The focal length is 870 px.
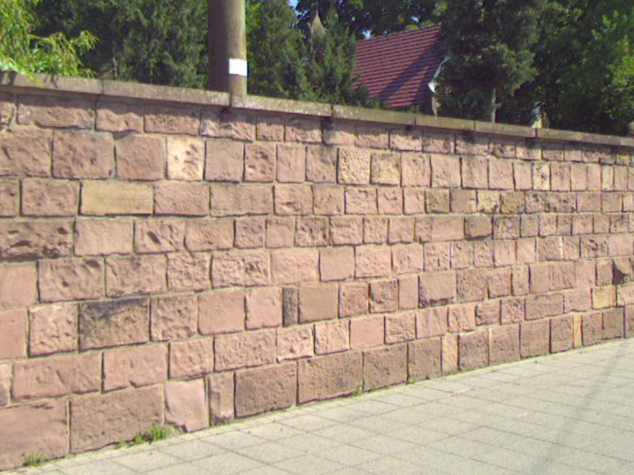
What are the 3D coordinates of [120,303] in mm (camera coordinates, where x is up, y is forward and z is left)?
(-352, 4736, 1088)

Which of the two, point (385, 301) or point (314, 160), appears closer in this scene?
point (314, 160)

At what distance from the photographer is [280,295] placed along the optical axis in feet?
18.3

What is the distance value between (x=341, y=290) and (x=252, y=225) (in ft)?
3.05

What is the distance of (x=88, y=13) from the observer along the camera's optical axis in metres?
25.1

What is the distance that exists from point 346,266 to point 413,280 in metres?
0.75

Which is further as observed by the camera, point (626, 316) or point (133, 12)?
point (133, 12)

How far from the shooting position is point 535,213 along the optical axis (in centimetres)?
781

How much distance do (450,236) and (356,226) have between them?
1.12m

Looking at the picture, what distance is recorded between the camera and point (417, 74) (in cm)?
4895

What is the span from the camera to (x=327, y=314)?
19.5 ft

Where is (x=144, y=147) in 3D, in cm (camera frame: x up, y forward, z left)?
(49, 485, 98)

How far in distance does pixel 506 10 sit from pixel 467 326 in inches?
482

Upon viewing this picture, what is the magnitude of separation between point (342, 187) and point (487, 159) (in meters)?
1.76

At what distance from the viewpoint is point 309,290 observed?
5831mm

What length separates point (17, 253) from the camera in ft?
14.1

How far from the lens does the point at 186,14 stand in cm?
2465

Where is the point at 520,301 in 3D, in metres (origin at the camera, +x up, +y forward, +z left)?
(-0.51, 7.66, -1.71)

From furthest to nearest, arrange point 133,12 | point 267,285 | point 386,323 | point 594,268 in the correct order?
1. point 133,12
2. point 594,268
3. point 386,323
4. point 267,285

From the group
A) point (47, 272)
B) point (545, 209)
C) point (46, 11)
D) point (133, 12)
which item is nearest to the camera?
point (47, 272)

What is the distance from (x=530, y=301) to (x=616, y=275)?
156cm

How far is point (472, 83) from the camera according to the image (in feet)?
59.2

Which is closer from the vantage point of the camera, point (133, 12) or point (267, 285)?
point (267, 285)
